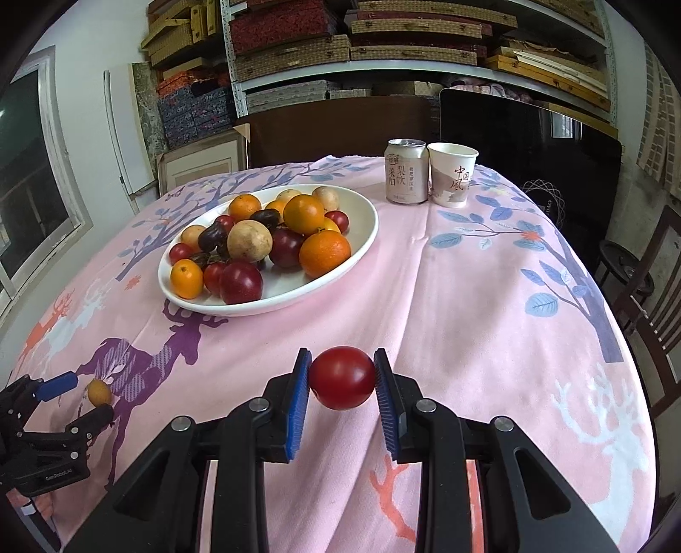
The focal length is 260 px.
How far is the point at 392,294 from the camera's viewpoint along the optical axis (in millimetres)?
229

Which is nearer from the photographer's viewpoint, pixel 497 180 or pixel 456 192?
pixel 456 192

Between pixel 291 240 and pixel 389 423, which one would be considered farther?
pixel 291 240

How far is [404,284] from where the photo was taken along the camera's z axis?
0.774 ft

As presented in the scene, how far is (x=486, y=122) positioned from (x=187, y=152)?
1439mm

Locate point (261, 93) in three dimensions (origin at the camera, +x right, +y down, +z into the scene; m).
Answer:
(-0.384, -0.941, 0.955)

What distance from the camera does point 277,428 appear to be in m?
0.069

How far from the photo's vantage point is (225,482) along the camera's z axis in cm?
4.4

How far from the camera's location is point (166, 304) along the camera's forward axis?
24.1 centimetres

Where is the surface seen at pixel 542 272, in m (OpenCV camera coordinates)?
(0.202, -0.018, 0.207)

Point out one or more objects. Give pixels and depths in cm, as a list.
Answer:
- red fruit [343, 377]: 10.3 cm

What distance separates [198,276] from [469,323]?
9.37 inches

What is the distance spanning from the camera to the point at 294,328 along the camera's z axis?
212mm

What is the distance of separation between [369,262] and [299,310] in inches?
3.52

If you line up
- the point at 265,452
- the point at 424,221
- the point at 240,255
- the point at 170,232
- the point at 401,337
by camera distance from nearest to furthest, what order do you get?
the point at 265,452, the point at 401,337, the point at 240,255, the point at 424,221, the point at 170,232

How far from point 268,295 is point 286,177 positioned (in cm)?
34.5

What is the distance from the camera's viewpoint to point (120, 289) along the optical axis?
28.2 centimetres

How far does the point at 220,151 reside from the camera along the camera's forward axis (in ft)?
3.504
